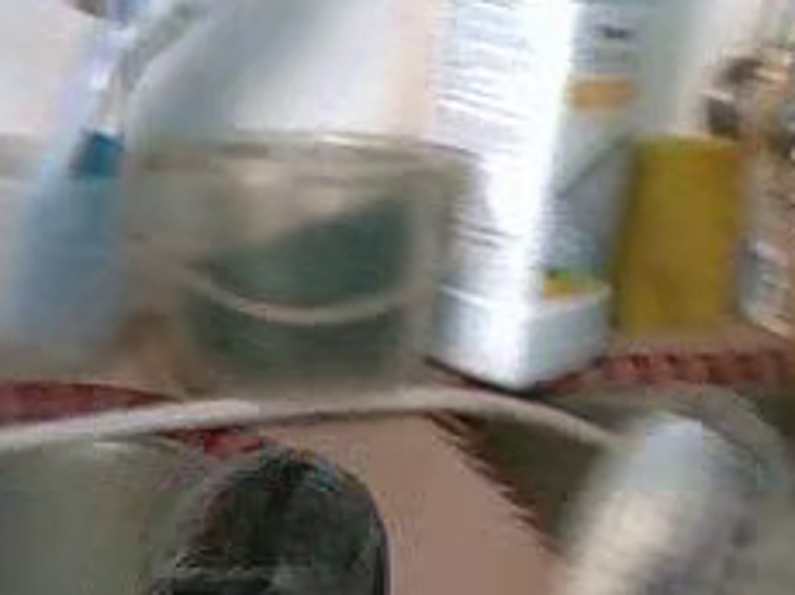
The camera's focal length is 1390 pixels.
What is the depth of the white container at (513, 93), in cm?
58.0
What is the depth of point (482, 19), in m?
0.545
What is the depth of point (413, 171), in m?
0.535
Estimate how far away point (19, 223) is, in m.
0.500
